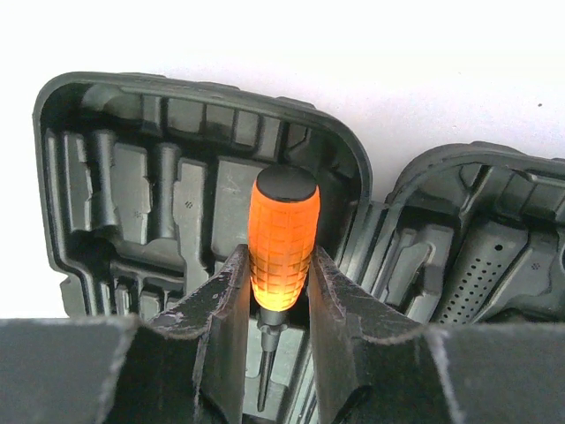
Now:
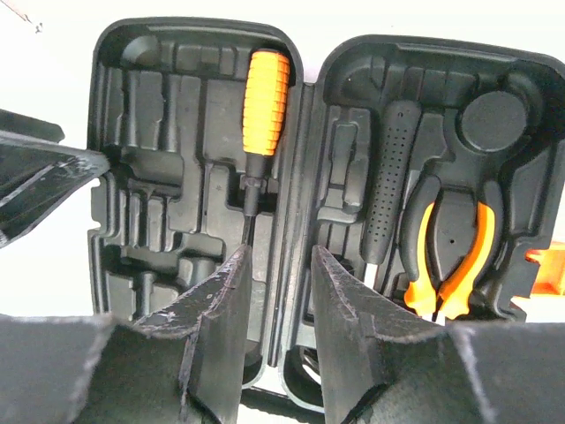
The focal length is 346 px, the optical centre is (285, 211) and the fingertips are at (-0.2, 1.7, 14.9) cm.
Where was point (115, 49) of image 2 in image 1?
[68, 100]
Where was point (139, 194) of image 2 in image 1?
[126, 287]
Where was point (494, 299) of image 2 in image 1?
out of view
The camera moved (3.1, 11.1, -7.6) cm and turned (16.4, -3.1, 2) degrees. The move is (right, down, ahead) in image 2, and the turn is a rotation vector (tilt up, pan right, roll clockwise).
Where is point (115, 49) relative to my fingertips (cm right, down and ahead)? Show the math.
Same point in image 1: (68, 100)
Lens distortion: small
Without the rotation = (68, 100) rotated by (-16.4, 3.1, -2) degrees = (100, 211)
Disparity in y = 211 - 49 = 162 px
Pixels from centre = 211 - 211 = 0 px
Depth = (focal length · move down - pixels from centre · move ahead) / disparity = (346 · 11.1 - 0 · (-7.6)) / 162 = (3840.6 - 0) / 162 = 3840.6 / 162 = 23.7 cm
Right of the camera ≈ -11.8 cm
Down from the camera ≈ -11.2 cm
Offset = (right, down, depth) - fingertips = (-11.8, -11.2, 23.7) - (-0.2, 1.7, 14.9) = (-11.6, -12.9, 8.8) cm
Is that point where the fingertips would close? no
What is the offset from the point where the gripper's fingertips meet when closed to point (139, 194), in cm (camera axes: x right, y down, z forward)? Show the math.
Same point in image 1: (126, 287)
Lens distortion: small
Without the rotation = (126, 287) rotated by (-16.4, 3.1, -2) degrees = (136, 404)
Disparity in y = 404 - 194 = 210 px
Pixels from centre = 404 - 211 = 193 px
Depth = (focal length · move down - pixels from centre · move ahead) / disparity = (346 · 11.1 - 193 · (-7.6)) / 210 = (3840.6 - (-1466.8)) / 210 = 5307.4 / 210 = 25.3 cm
Right of the camera = (x - centre x) · depth / focal length = (139 - 285) · 25.3 / 346 = -10.7 cm
Down from the camera = (y - centre y) · depth / focal length = (194 - 211) · 25.3 / 346 = -1.2 cm
Offset = (right, down, depth) - fingertips = (-10.7, -1.2, 25.3) - (-0.2, 1.7, 14.9) = (-10.5, -2.9, 10.4) cm
Is that point where the fingertips would close? no
